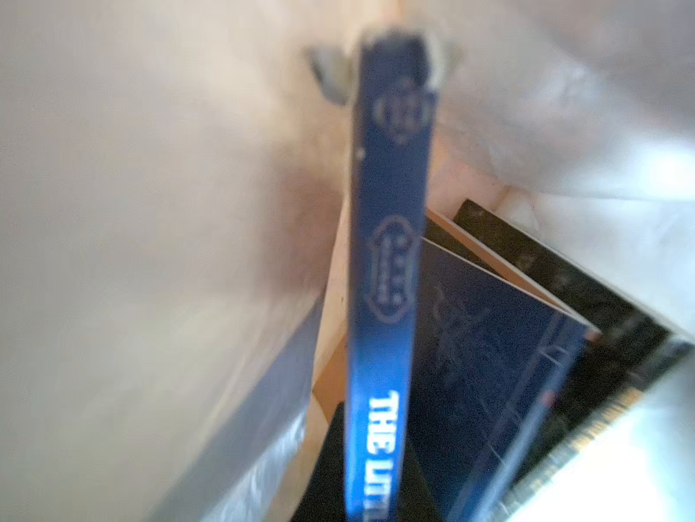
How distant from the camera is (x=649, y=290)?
0.435 ft

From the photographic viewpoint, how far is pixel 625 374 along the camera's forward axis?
0.336ft

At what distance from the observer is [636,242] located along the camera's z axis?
142mm

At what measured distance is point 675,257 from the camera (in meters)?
0.127

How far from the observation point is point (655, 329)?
99mm

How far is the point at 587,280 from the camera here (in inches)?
4.61

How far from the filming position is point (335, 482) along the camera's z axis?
65mm

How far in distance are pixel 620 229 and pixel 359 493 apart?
181 millimetres

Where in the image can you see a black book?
[580,294]

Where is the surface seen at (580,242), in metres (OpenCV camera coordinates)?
(0.137, -0.010, 0.165)

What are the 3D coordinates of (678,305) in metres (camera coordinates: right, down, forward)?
(0.146, 0.018, 0.123)

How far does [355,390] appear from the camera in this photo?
5.0cm

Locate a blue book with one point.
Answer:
[392, 271]
